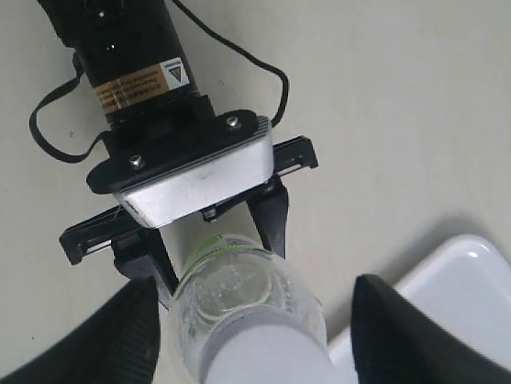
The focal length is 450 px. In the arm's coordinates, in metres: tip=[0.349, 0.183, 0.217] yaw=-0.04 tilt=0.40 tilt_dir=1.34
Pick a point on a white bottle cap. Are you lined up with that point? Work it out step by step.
White bottle cap: at (272, 381)
Spot straight below the gripper: (241, 276)
Error right in the image ≈ 0.006 m
Error up in the image ≈ -0.021 m
Image right, in the arm's axes = (cos(yaw), sin(yaw)) = (cos(-0.04), sin(-0.04)) = (0.999, -0.040)
Image up, in the arm's axes = (-sin(yaw), cos(yaw)) = (0.040, 0.999)
Move = error right · image right + error up · image up = 0.006 · (0.999, -0.040) + (-0.021) · (0.040, 0.999) = (0.005, -0.021) m
Goal = tip + move = (0.349, 0.183) + (0.005, -0.021) = (0.354, 0.162) m
Distance to move = √(0.005² + (-0.021)²) = 0.022 m
Lined up (within 0.02 m)? 0.022 ≥ 0.02, so no
